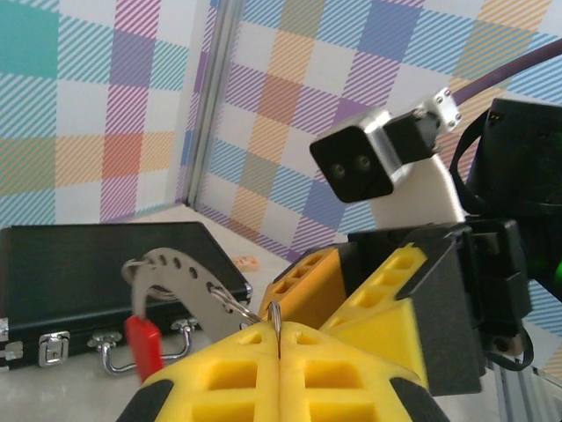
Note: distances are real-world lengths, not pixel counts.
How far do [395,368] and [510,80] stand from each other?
65.0 centimetres

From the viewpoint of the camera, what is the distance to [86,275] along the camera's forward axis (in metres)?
0.420

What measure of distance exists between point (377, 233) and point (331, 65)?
58.1 cm

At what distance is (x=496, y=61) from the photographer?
0.561 metres

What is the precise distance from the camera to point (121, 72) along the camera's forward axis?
59.6 centimetres

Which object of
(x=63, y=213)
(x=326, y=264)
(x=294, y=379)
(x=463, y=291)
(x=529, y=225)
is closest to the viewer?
(x=294, y=379)

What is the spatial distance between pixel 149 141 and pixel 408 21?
0.544m

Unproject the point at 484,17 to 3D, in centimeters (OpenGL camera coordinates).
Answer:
(32.7, 31.1, -55.5)

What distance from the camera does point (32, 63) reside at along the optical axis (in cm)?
46.9

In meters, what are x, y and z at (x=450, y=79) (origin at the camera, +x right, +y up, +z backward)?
(0.293, 0.226, -0.596)

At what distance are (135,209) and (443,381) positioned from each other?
74.1 centimetres

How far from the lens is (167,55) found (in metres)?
0.667

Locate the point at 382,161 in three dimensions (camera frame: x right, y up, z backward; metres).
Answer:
(0.049, 0.024, -0.167)

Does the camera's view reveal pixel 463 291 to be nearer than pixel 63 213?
Yes

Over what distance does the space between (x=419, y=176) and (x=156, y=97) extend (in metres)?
0.638

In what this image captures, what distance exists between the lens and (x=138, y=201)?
2.478 ft

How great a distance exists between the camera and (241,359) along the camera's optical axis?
0.071 metres

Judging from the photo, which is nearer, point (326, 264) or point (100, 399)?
point (326, 264)

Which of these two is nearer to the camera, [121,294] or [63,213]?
[121,294]

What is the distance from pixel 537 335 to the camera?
24.29 inches

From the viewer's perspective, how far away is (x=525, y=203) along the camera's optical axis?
195 millimetres

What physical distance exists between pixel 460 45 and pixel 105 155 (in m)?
0.653

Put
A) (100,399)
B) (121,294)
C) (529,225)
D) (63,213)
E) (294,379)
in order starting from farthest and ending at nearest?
(63,213) > (121,294) > (100,399) > (529,225) > (294,379)
